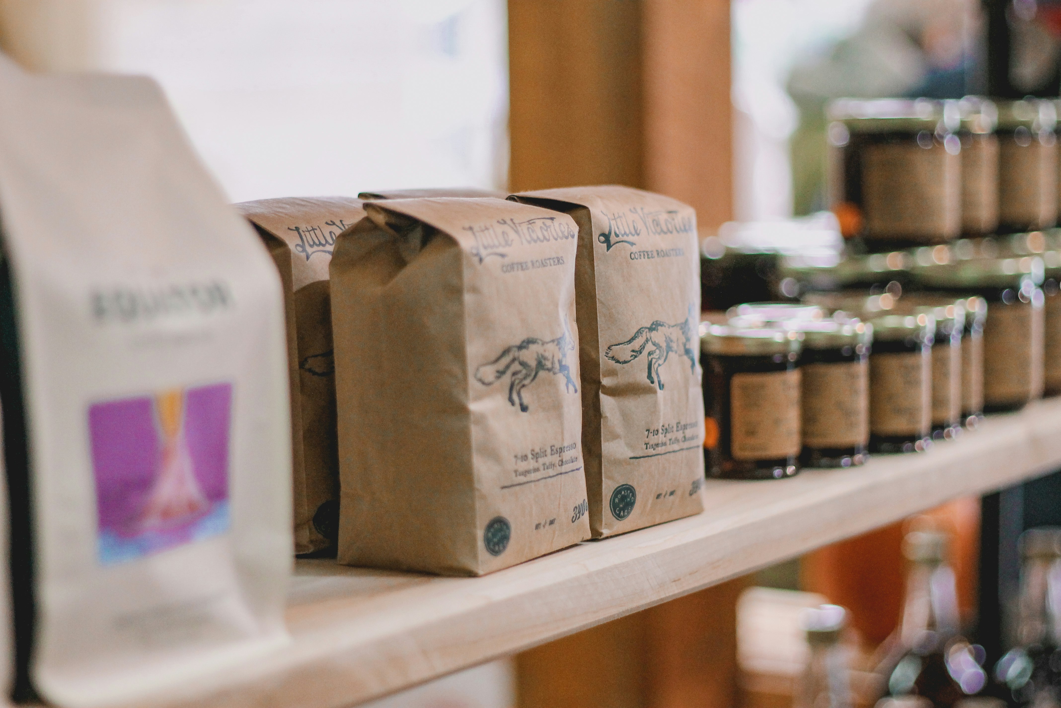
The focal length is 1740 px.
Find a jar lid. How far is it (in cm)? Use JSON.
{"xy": [983, 273], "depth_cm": 113.9}
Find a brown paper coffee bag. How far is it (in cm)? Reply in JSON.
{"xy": [458, 386], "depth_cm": 74.2}
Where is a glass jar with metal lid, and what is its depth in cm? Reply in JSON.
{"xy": [1003, 323], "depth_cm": 113.1}
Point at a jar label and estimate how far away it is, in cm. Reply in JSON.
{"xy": [1012, 354], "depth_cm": 113.1}
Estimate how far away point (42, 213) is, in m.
0.634
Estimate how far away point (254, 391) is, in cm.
66.6
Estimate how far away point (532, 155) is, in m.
1.198
